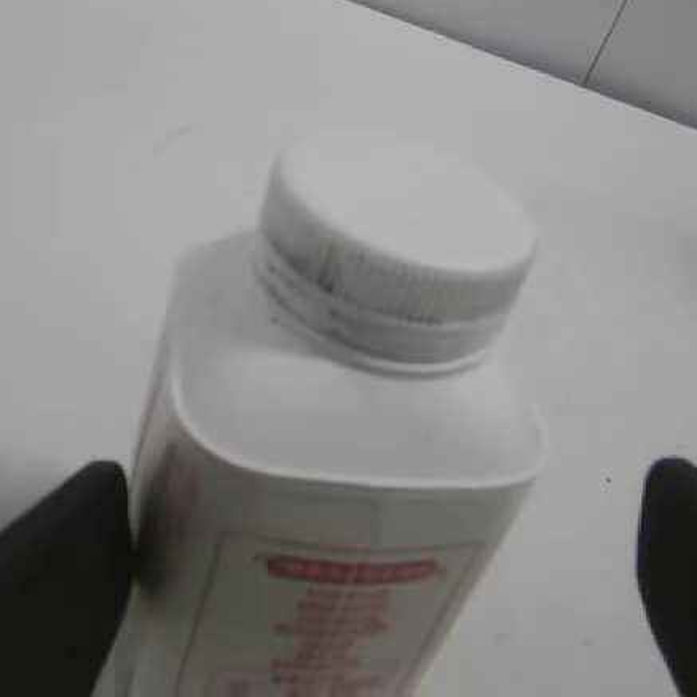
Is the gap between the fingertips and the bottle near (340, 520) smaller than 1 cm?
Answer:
No
